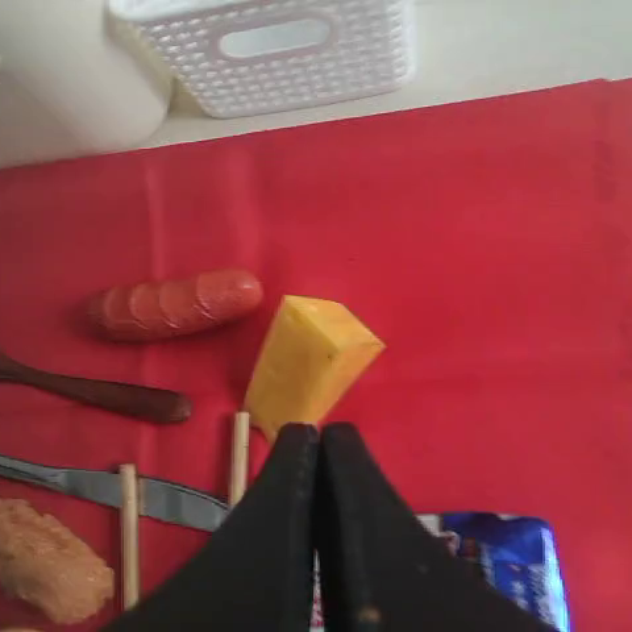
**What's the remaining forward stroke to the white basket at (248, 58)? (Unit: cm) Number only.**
24.2

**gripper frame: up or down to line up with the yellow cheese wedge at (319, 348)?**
down

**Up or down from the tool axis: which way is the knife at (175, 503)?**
down

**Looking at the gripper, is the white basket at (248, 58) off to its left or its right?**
left

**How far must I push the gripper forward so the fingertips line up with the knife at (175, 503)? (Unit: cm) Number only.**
14.4

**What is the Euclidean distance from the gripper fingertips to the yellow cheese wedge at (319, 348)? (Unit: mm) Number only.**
147

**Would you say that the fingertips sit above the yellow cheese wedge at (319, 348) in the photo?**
no

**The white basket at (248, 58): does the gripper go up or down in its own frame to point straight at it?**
up

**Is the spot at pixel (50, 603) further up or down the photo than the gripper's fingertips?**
down

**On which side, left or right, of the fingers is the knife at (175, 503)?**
left

